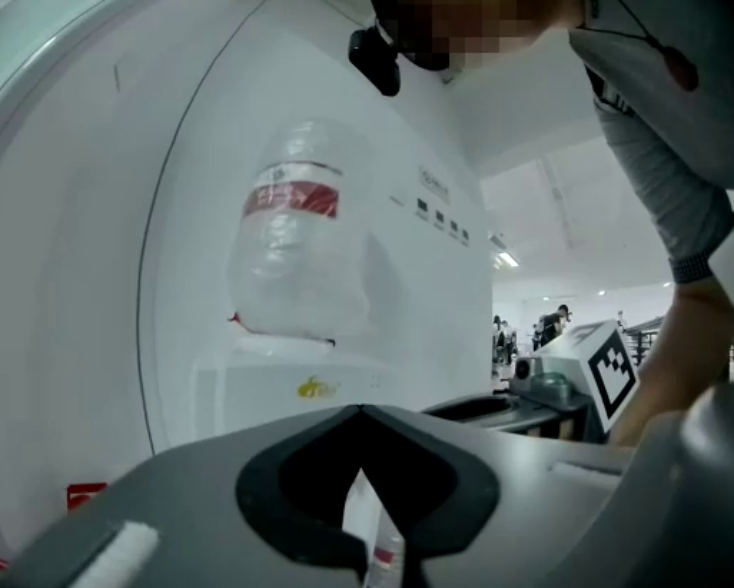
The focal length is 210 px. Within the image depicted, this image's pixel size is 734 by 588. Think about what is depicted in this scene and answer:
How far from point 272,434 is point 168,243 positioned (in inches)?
18.38

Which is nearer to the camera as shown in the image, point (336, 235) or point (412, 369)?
point (336, 235)

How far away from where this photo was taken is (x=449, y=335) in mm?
944

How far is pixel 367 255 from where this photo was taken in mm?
680

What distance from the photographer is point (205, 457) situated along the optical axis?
1.99 inches

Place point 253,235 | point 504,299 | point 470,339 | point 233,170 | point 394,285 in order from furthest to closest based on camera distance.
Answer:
point 504,299
point 470,339
point 394,285
point 233,170
point 253,235

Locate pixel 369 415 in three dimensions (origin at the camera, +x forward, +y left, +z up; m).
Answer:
(0.093, -0.001, -0.058)

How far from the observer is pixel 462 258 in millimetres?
1109

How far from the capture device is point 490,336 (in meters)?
1.25

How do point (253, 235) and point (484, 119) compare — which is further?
point (484, 119)

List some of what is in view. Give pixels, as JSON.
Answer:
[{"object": "dispenser", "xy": [279, 388]}]

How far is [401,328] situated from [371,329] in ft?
0.46

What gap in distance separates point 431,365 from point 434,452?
841mm

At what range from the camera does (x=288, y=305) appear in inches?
12.04

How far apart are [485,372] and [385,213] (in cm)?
109.4

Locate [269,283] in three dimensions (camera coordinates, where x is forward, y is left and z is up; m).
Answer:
(0.300, 0.143, 0.016)

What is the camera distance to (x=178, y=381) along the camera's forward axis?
31.9 cm

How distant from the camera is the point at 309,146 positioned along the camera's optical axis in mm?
338
